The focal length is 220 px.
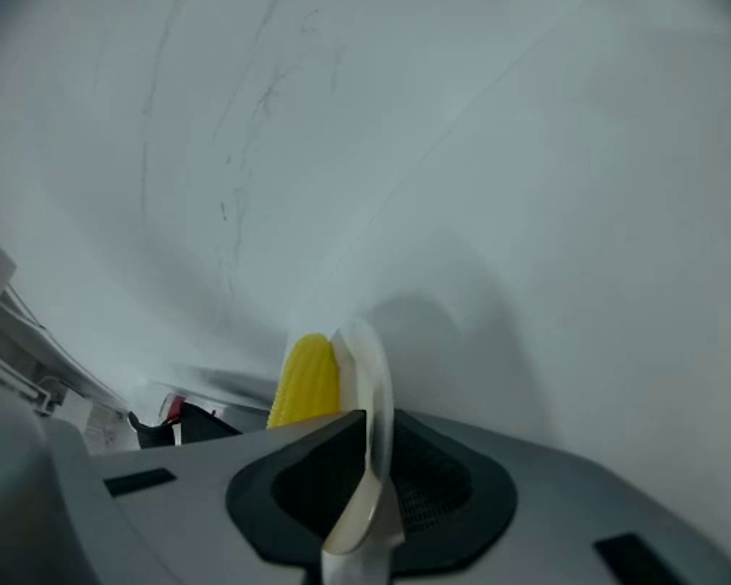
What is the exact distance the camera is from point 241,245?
0.305 meters

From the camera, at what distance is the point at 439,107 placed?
18.0cm

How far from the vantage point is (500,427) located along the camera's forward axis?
6.9cm

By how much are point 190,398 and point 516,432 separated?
4.869ft

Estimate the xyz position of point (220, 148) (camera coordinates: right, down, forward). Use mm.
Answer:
(-167, -167, 203)

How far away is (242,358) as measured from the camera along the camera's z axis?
0.593 metres

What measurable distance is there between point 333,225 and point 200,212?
0.632 feet

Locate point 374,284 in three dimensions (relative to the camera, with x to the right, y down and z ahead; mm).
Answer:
(8, -8, 207)

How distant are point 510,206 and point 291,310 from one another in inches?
15.56

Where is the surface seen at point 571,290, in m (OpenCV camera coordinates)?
(0.078, -0.002, 0.064)

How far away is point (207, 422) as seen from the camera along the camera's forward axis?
61.7 cm

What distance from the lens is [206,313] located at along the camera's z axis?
43.0 cm

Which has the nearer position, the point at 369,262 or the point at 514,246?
the point at 514,246

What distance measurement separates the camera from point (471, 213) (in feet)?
0.421

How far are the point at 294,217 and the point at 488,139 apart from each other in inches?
9.20

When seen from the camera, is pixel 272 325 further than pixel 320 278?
Yes

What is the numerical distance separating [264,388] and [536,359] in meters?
0.964

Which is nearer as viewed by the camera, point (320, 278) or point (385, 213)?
point (385, 213)

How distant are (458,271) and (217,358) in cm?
74.6

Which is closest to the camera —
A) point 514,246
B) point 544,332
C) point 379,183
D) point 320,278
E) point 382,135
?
point 544,332

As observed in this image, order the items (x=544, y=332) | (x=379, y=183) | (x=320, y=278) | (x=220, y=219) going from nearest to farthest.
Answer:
(x=544, y=332), (x=379, y=183), (x=220, y=219), (x=320, y=278)

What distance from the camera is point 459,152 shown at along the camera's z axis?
162 mm

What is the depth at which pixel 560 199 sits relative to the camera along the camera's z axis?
0.253ft
